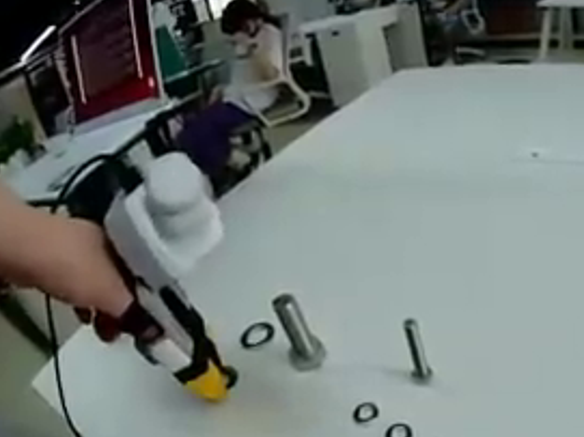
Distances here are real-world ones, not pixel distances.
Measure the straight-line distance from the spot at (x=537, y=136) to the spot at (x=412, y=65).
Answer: Just about 3547 mm.
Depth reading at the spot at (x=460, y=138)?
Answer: Close to 681 mm.
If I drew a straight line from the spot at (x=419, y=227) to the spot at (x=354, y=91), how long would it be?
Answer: I'd say 3224 mm.
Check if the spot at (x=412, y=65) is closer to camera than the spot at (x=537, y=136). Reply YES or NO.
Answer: NO
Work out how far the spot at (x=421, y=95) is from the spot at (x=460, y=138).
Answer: Straight line: 310 mm.
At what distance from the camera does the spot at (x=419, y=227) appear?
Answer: The spot at (x=419, y=227) sits about 498 mm away.
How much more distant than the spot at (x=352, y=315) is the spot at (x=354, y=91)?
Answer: Just about 3128 mm.
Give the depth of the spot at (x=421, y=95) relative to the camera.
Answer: Around 954 mm.
